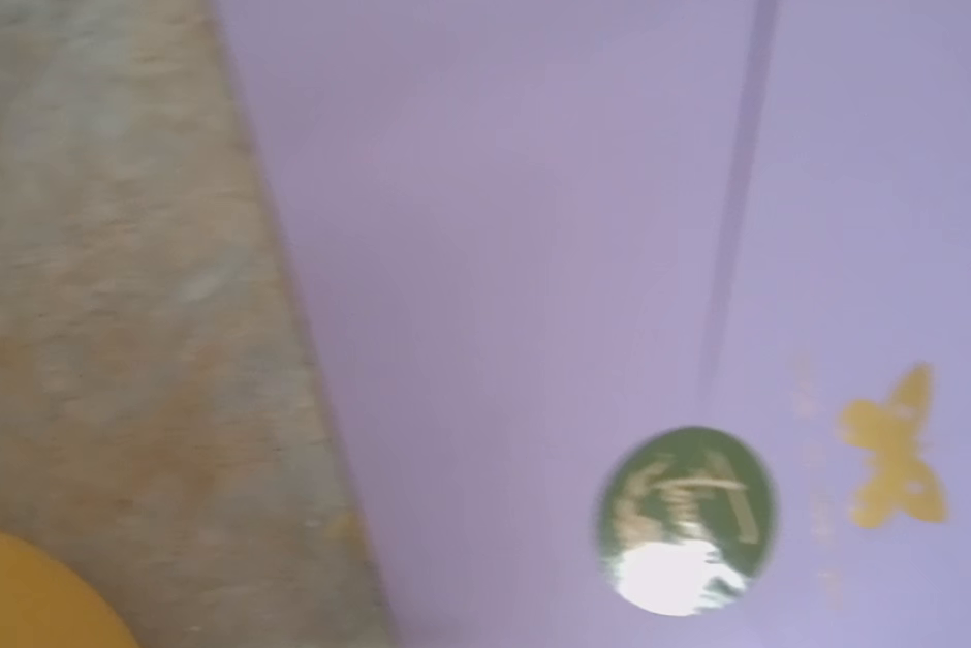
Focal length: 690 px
**distance from camera to the lilac envelope?**
10.0 cm

**How far does the gold butterfly lie from the point of view of this shot?**
11.2 cm

**depth from camera for the round green sticker**
11.5 cm

**What's the distance between the gold butterfly near (884, 427) and the lilac envelope near (602, 9)?**
7.6 cm

**open gripper how much for the round green sticker?**
2.9 cm

